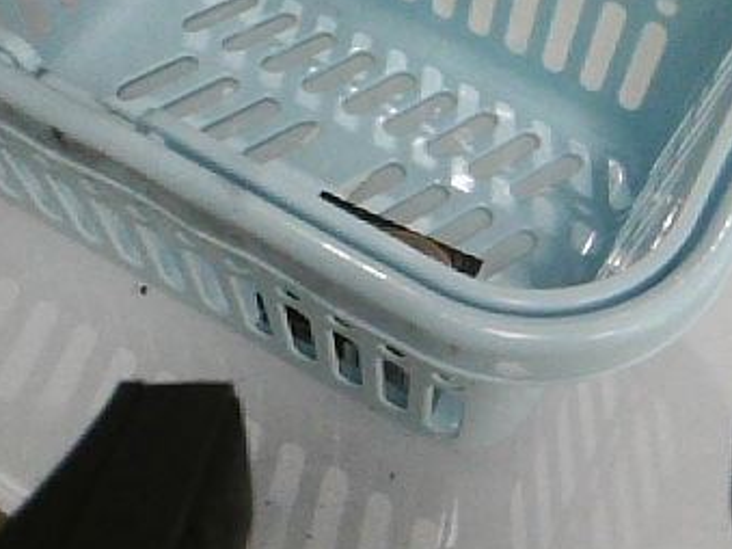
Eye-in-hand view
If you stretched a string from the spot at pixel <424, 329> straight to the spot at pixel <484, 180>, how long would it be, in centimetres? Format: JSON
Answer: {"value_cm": 23.1}
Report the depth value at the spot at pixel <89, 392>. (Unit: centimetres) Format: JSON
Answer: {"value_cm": 42.7}
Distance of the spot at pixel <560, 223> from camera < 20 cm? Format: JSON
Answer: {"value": false}
